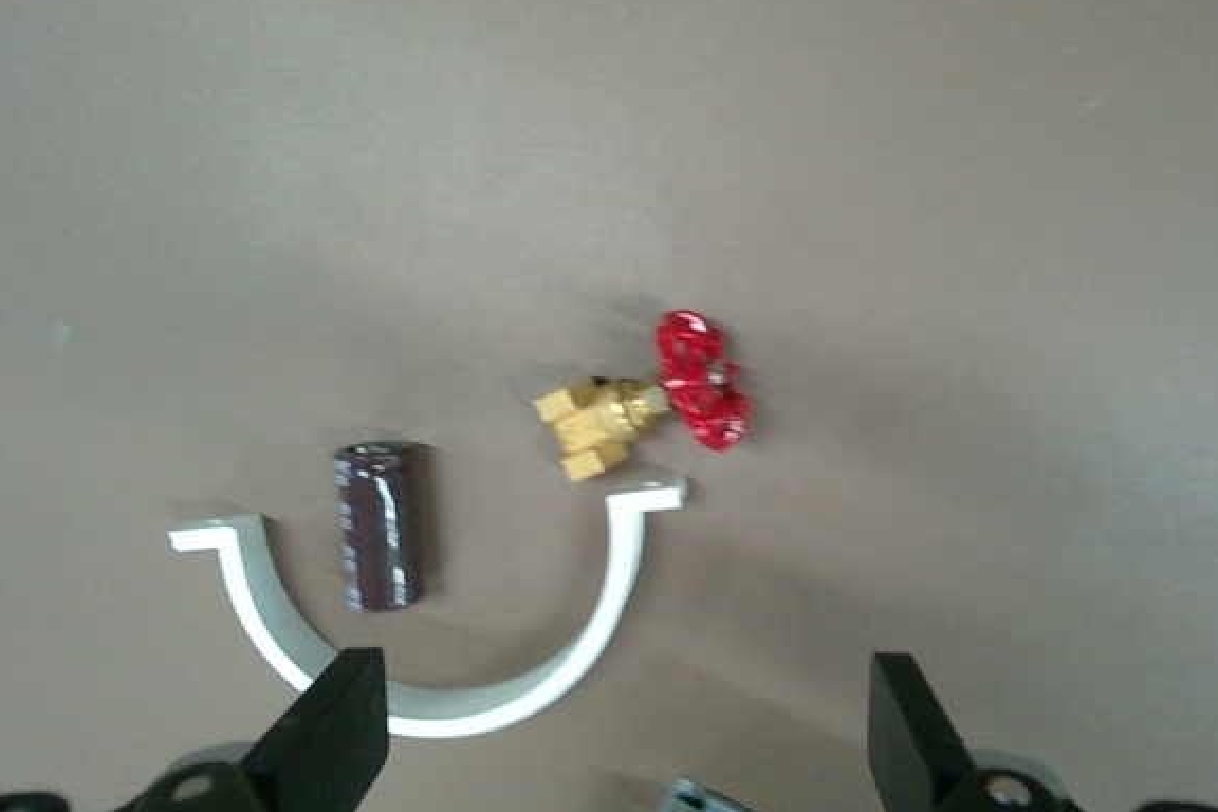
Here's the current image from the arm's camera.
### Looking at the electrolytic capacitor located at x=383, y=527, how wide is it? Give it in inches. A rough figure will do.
1 in

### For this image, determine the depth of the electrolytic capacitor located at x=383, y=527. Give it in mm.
306 mm

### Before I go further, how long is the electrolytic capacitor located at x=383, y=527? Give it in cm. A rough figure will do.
6 cm

